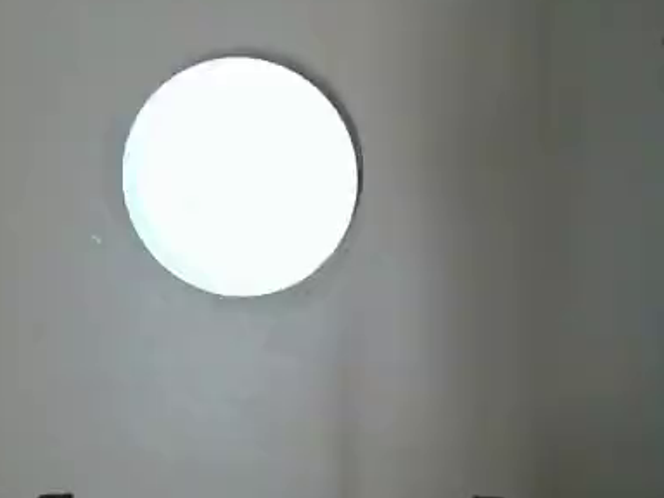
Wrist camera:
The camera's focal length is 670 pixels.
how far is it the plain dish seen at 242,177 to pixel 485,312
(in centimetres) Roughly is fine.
roughly 22 centimeters

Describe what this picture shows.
A bright white circular object sits on a plain grey surface that gets darker toward the right, with small dark bits just visible at the bottom edge.

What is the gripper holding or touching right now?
The gripper does not appear to be holding or touching anything in view.

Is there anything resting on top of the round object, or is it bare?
It looks bare, with nothing visible on top of it.

